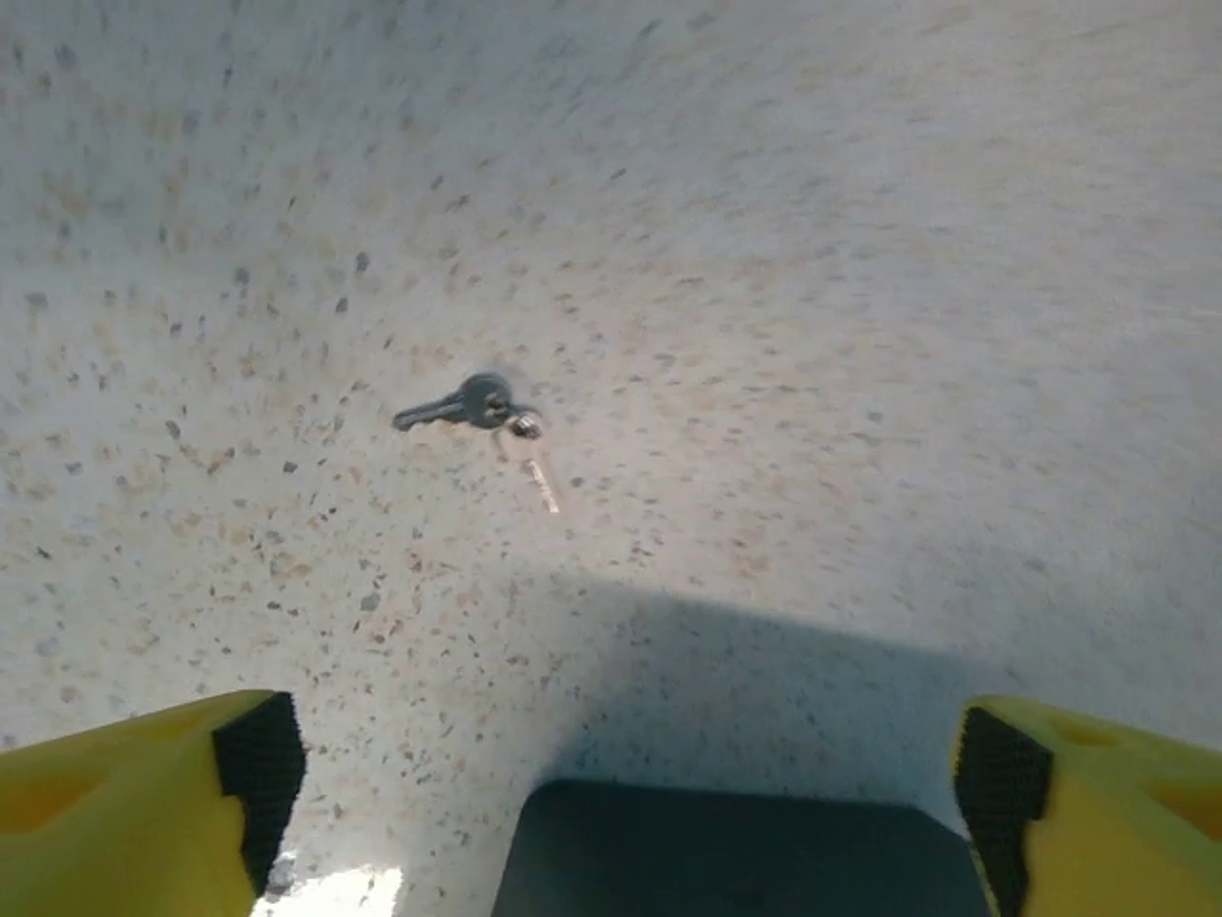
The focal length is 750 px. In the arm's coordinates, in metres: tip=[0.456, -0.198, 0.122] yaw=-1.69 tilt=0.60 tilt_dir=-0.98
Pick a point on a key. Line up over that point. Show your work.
Key: pixel (480, 407)
Spot straight below the gripper: (424, 554)
Offset right in the image ≈ 0.016 m
Offset up in the image ≈ 0.038 m
Image right, in the arm's axes = (cos(yaw), sin(yaw)) = (cos(-1.69), sin(-1.69)) = (-0.119, -0.993)
Image up, in the arm's axes = (-sin(yaw), cos(yaw)) = (0.993, -0.119)
Move = offset right × image right + offset up × image up = 0.016 × (-0.119, -0.993) + 0.038 × (0.993, -0.119) = (0.036, -0.020) m
Goal = tip + move = (0.456, -0.198) + (0.036, -0.020) = (0.492, -0.218) m
Length of the move = √(0.036² + (-0.020)²) = 0.041 m
Lined up before moving (within 0.02 m)? 0.041 ≥ 0.02, so no
